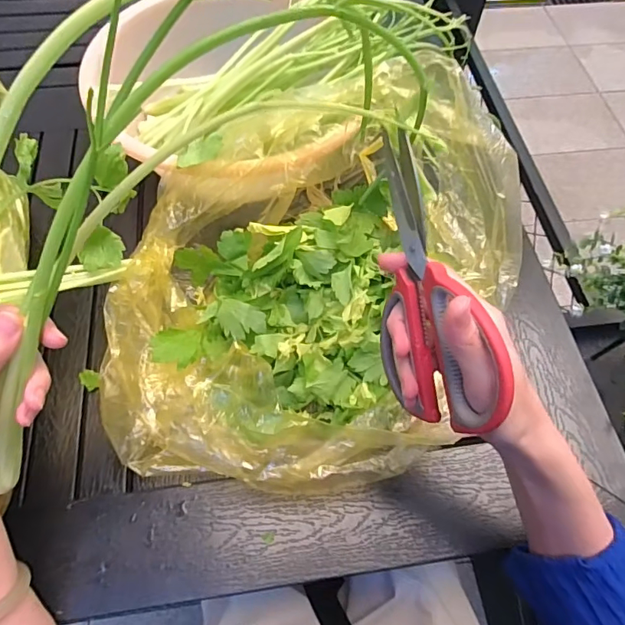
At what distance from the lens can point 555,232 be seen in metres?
0.812

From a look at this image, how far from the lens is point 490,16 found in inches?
81.41

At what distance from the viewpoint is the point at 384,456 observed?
37.5 cm

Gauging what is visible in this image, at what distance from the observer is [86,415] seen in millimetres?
435

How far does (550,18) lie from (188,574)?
250.2cm

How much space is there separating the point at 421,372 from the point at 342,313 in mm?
138

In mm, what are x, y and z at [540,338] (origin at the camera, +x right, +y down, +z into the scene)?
(234, 26, 486)

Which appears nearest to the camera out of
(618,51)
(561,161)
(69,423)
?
(69,423)

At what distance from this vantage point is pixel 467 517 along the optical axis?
1.334ft

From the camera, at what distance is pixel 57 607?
0.363 m

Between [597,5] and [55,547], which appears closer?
[55,547]

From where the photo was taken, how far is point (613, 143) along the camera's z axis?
1636 mm

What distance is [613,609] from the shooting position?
30.2cm

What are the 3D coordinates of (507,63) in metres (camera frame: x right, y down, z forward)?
(0.788, -1.004, 1.907)

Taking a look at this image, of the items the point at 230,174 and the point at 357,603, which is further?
the point at 357,603

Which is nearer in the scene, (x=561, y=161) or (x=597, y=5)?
(x=561, y=161)

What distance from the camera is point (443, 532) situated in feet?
1.311

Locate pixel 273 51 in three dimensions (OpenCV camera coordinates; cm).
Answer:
(-4.3, -28.7, 51.9)

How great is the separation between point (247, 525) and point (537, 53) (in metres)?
2.226

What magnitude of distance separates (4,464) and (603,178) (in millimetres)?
1867

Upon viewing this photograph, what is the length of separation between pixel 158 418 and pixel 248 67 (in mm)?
385

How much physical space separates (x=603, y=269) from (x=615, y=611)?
397mm

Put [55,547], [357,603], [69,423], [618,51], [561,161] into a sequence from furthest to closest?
[618,51], [561,161], [357,603], [69,423], [55,547]
